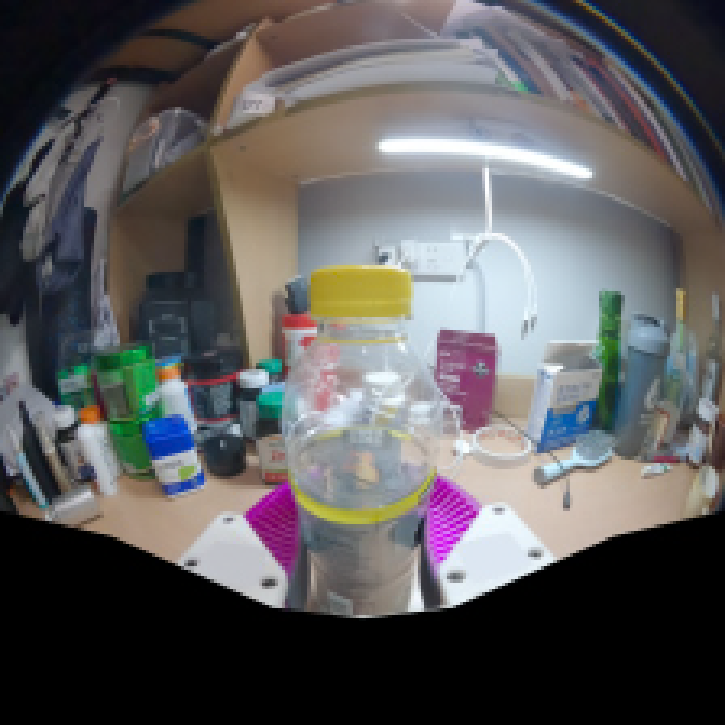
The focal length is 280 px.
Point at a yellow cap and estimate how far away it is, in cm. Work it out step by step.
Location: (334, 289)
Endpoints: (312, 291), (409, 291)
Span in the image = 409 - 312 = 97 px
Actual span ≈ 2.9 cm
Distance from the camera = focal length * actual span / span in the image = 280 * 2.9 / 97 = 8.4 cm
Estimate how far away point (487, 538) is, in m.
0.072
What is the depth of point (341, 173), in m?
0.504
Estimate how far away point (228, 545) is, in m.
0.070
